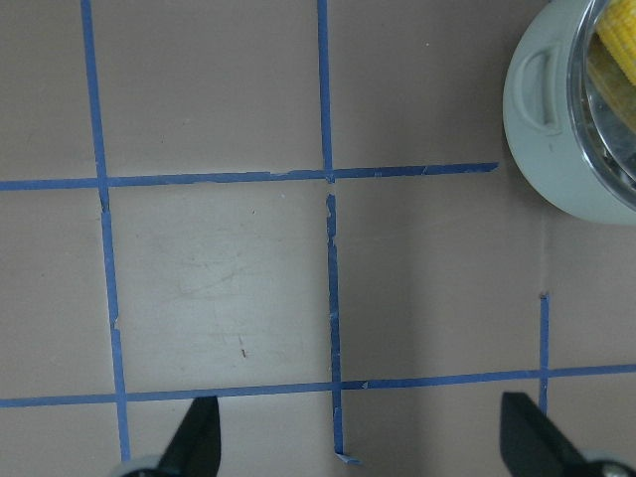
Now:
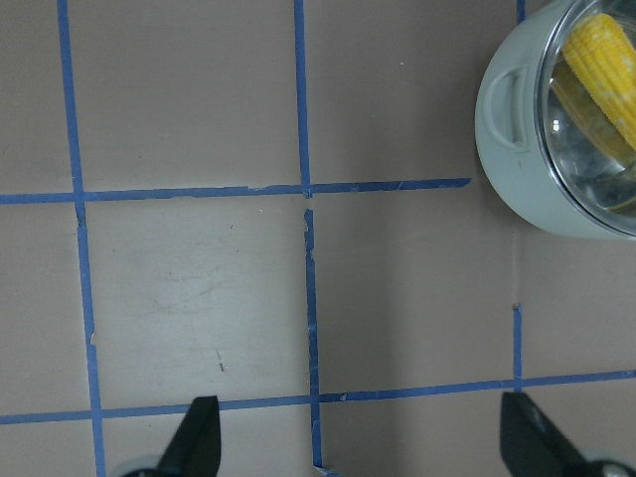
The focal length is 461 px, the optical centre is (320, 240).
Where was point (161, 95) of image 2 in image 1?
[183, 80]
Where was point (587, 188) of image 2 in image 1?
[621, 171]
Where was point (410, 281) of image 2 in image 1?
[434, 268]
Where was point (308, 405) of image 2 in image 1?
[330, 392]
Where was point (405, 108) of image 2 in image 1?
[431, 91]
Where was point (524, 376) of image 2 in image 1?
[550, 366]
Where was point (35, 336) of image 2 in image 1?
[61, 320]
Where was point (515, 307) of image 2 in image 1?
[542, 296]
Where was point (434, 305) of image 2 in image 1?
[459, 293]
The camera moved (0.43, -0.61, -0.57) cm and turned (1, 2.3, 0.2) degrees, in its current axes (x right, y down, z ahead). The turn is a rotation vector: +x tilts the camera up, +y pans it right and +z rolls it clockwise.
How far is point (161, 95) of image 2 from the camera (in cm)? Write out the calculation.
Same point in image 1: (183, 80)
Lens distortion: small
With the camera's turn undone = (183, 80) rotated by (-1, -2.3, -0.2) degrees = (163, 87)
Parallax in y = 87 − 95 = -8 px, too small to triangulate
Estimated depth ≈ 48.1 cm
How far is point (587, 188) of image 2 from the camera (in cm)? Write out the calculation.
Same point in image 1: (621, 171)
Lens distortion: small
With the camera's turn undone = (621, 171) rotated by (-1, -2.3, -0.2) degrees = (594, 180)
Parallax in y = 180 − 188 = -8 px, too small to triangulate
Estimated depth ≈ 47.8 cm
